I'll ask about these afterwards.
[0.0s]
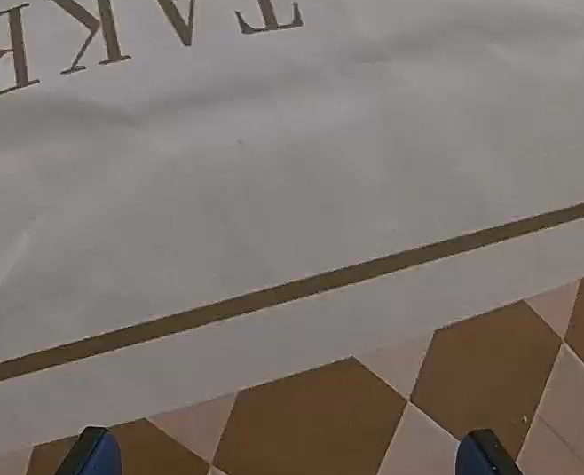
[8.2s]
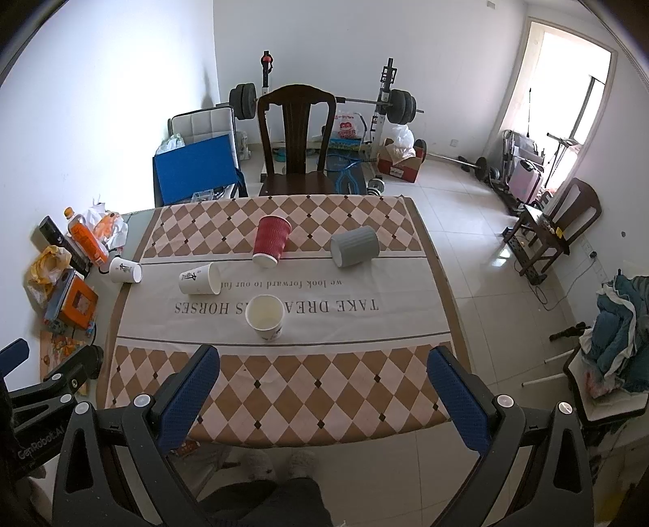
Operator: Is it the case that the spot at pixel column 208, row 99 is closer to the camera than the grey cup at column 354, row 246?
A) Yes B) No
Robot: B
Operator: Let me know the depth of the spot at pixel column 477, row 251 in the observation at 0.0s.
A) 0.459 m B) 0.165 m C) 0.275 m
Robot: B
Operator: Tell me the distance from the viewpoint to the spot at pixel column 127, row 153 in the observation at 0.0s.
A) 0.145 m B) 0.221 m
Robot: A
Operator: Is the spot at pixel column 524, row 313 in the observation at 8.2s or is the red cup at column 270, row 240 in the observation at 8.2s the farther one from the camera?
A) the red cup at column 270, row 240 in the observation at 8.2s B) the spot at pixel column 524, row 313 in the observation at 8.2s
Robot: B
